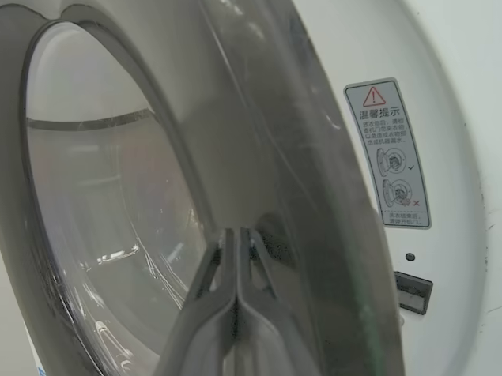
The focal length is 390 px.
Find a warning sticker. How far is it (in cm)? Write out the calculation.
Pixel: (388, 152)
Edge pixels: (369, 82), (413, 228)
Span in pixels = √((413 - 369)² + (228 - 82)²) = 152 px
Actual span ≈ 8.4 cm
Distance = focal length · actual span / span in pixels = 390 · 8.4 / 152 = 21.6 cm
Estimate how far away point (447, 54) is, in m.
0.168
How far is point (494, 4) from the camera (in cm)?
15.3
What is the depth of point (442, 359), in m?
0.226
